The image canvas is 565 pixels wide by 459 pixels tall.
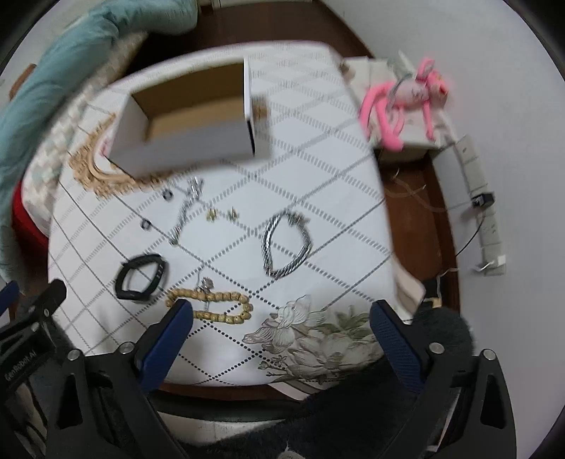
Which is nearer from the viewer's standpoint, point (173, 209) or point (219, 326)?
point (219, 326)

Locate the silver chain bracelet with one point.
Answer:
(286, 247)

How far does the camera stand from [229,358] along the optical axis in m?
0.22

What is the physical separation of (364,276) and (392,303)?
0.171ft

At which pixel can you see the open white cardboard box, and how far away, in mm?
[184, 117], 270 mm

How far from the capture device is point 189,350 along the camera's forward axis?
0.22 meters

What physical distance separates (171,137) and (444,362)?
273 mm

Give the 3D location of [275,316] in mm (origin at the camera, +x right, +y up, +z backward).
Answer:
(-6, -83, -227)

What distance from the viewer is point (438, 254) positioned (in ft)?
2.27

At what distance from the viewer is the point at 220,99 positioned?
0.27m

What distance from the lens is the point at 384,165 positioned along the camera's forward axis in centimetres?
74.2

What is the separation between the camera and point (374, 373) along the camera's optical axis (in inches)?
7.90

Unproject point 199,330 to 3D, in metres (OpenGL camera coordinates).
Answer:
(-0.094, -0.104, -0.223)

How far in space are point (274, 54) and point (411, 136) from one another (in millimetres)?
505

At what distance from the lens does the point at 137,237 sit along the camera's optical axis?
0.786ft

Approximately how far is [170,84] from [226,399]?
0.48 m

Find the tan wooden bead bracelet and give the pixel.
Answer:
(212, 304)

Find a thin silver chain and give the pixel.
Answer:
(182, 215)

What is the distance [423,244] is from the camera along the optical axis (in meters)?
0.70

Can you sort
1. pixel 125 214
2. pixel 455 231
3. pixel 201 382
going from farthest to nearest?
pixel 455 231
pixel 125 214
pixel 201 382

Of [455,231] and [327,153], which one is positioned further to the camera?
[455,231]
